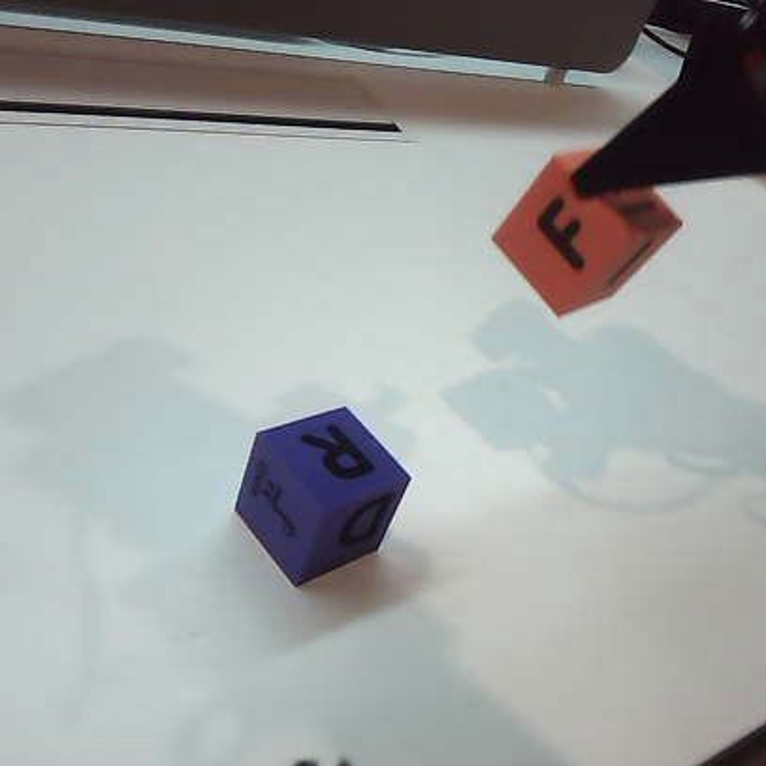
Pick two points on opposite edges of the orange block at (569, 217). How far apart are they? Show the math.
Actual span ≈ 5.8 cm
Edge pixels: (533, 181), (629, 277)
Span in the image = √((629 − 533)² + (277 − 181)²) = 136 px
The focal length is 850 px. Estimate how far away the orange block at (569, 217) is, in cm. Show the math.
Distance from the camera = focal length × actual span / span in the image = 850 × 5.8 / 136 = 36.2 cm
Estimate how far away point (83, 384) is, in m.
0.425
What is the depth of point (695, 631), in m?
0.441
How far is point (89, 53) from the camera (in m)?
0.683
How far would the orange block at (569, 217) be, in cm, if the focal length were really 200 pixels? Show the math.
Distance from the camera = focal length × actual span / span in the image = 200 × 5.8 / 136 = 8.5 cm
